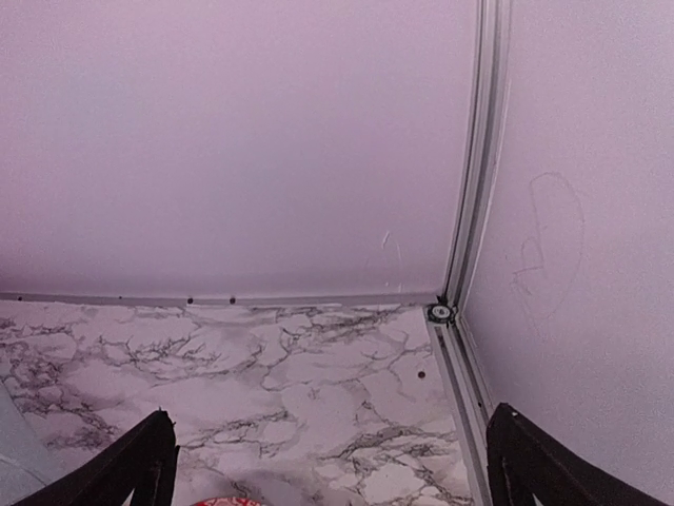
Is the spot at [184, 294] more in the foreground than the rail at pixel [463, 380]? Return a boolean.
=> false
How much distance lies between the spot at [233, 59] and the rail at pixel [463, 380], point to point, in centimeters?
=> 46.4 centimeters
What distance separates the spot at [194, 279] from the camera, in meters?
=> 0.531 meters
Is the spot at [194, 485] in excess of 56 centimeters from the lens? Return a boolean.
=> false
